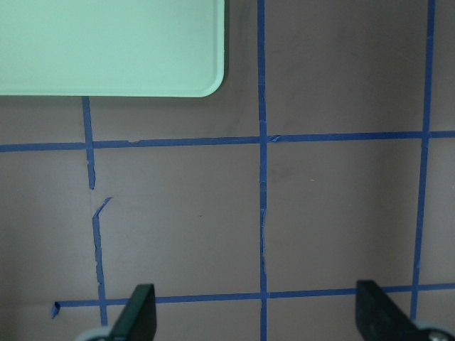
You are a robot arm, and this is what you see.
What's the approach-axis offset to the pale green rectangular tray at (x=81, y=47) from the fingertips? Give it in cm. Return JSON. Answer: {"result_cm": 29.8}
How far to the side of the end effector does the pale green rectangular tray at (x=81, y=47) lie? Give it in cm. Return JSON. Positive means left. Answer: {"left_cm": 21.1}
